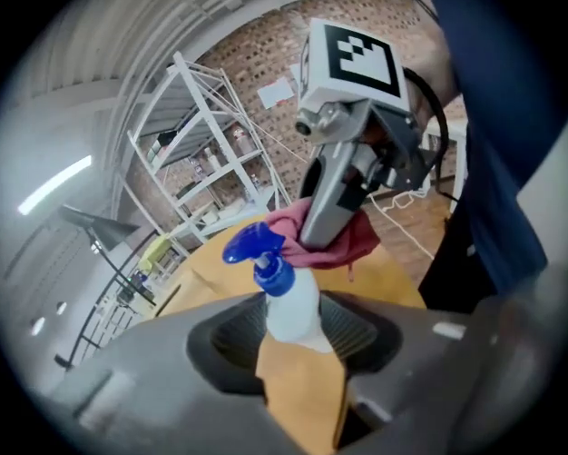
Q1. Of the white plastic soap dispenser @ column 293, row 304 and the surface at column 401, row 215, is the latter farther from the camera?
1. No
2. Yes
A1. 2. Yes

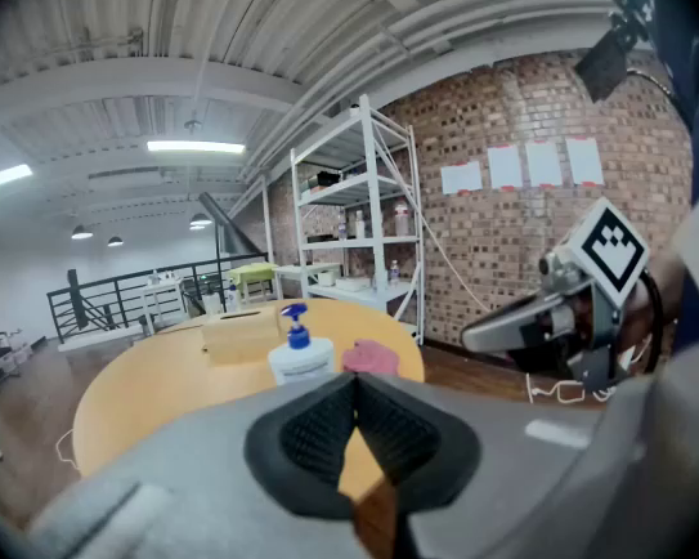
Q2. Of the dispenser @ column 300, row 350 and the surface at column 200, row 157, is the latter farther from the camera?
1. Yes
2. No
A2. 1. Yes

